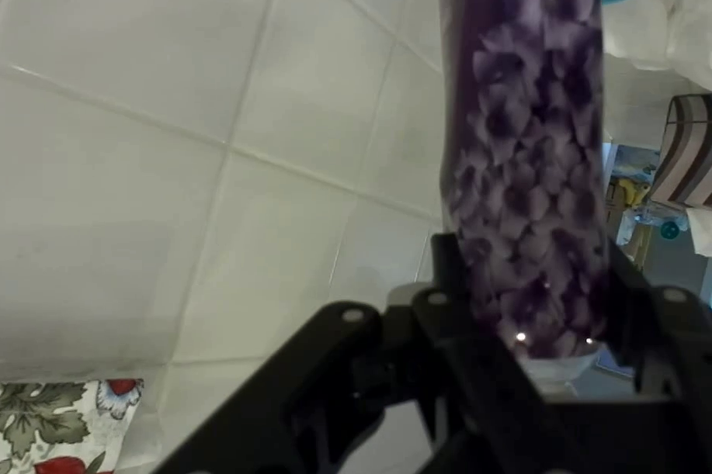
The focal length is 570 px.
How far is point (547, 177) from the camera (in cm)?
13.9
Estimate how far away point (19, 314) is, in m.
0.224
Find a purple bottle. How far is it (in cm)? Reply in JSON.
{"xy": [520, 7], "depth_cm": 13.5}
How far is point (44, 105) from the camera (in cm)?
21.7
